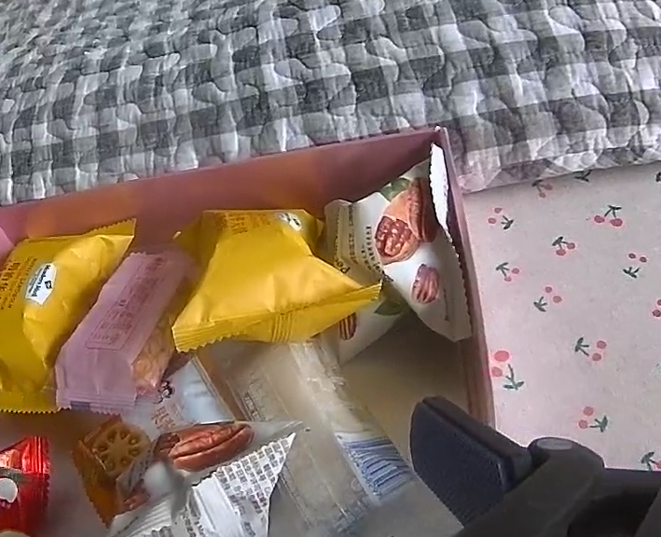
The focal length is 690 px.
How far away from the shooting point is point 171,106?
37.9cm

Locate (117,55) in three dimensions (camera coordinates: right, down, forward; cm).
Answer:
(-13.4, -13.8, 41.7)

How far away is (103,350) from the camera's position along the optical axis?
10.54 inches

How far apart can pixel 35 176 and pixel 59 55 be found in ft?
0.38

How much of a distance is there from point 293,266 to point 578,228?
151mm

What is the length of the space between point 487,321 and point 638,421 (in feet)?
0.26

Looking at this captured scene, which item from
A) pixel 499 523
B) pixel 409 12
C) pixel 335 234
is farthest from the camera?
pixel 409 12

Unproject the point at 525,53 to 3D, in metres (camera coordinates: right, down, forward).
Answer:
(0.102, -0.107, 0.333)

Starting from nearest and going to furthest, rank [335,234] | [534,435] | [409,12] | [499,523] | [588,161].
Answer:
[499,523] → [534,435] → [335,234] → [588,161] → [409,12]

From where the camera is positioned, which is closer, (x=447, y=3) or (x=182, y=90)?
(x=447, y=3)

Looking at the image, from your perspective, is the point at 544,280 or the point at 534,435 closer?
the point at 534,435

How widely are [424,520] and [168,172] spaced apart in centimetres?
20.9

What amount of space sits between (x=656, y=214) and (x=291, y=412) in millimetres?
200

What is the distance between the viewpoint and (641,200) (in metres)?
0.32

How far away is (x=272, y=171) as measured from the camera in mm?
330

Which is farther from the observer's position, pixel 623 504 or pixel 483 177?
pixel 483 177

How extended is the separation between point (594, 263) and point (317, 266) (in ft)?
0.44

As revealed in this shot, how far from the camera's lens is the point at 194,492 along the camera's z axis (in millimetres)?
201

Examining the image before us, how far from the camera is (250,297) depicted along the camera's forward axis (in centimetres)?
24.5

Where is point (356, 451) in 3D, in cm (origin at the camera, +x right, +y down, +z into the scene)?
(1.0, 6.3, 23.5)

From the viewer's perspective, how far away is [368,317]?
0.28m

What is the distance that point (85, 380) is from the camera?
0.27 m

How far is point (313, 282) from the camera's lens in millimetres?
252
